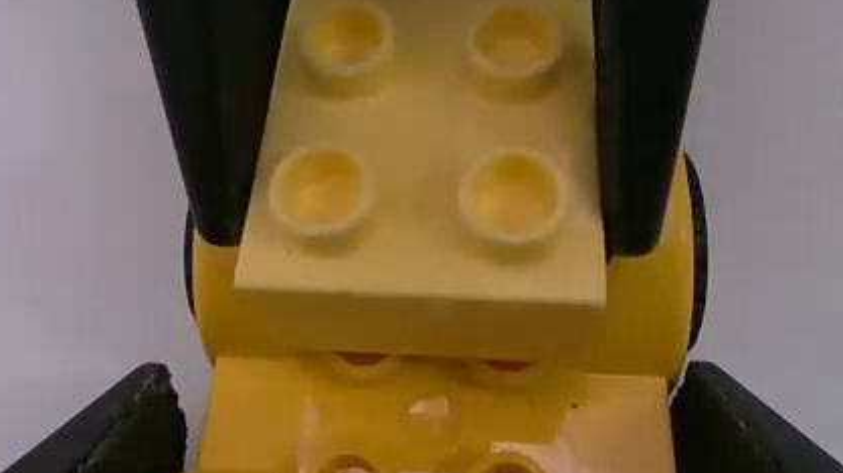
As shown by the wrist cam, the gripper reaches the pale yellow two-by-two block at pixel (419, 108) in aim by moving up.
